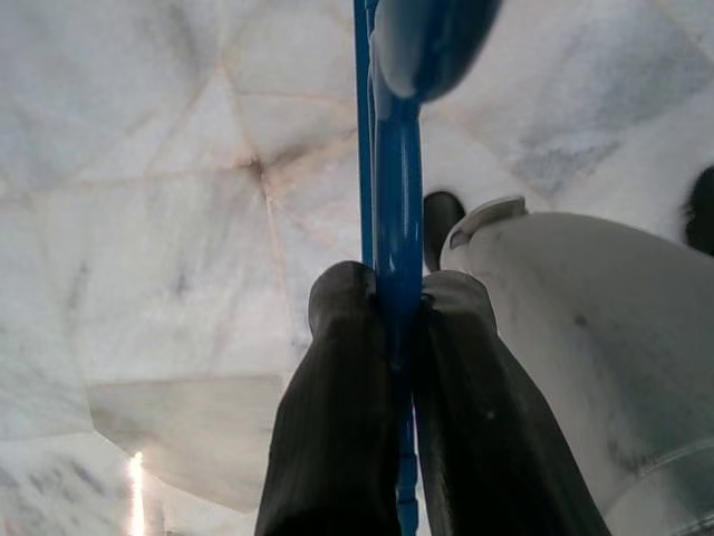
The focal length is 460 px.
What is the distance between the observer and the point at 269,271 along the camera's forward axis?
2.144 feet

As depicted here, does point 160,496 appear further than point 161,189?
Yes

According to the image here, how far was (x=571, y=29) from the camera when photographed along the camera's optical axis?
545mm

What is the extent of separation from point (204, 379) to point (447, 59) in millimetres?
728

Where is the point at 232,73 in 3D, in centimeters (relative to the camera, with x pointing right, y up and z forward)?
(-16.9, 25.1, 58.7)

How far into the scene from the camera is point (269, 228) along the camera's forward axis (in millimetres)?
637

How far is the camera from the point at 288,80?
58.4 centimetres

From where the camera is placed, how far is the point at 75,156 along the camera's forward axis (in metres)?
0.635

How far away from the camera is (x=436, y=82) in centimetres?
7.2

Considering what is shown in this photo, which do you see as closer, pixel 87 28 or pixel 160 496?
pixel 87 28

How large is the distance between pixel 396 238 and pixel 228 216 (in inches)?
23.49

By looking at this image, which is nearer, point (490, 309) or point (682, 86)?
point (490, 309)

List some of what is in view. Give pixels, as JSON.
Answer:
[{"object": "blue hanger", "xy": [398, 201]}]

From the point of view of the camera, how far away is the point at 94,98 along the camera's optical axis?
610 millimetres

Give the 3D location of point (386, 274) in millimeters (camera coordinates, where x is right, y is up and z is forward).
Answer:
(4, -1, 81)

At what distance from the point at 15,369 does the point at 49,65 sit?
1.607 feet

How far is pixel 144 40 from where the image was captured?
0.587 meters

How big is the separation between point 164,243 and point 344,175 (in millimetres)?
284
